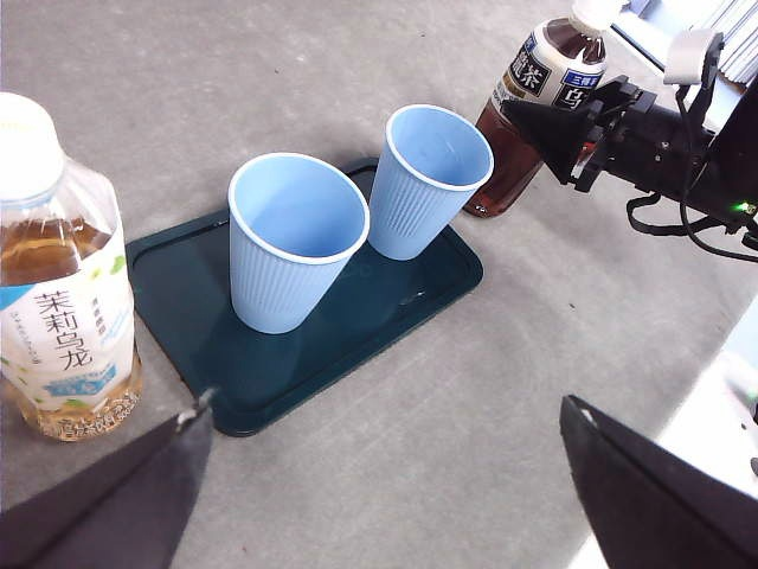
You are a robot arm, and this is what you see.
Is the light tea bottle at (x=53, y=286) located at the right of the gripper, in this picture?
No
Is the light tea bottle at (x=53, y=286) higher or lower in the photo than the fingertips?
Higher
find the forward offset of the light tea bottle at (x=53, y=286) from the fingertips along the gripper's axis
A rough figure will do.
0.08 m
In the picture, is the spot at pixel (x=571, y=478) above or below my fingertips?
Below
